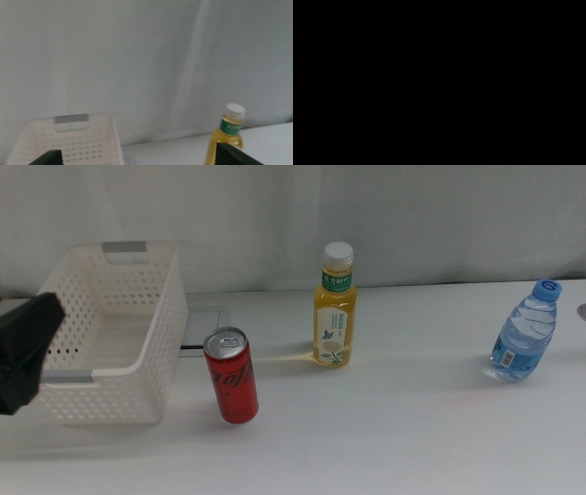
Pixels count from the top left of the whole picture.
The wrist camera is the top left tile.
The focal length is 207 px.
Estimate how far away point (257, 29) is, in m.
0.539
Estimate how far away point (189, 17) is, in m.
0.469
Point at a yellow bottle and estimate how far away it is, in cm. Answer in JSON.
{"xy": [226, 138], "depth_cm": 39.3}
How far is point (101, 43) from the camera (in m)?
0.448
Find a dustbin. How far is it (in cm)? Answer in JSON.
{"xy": [73, 138], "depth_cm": 49.2}
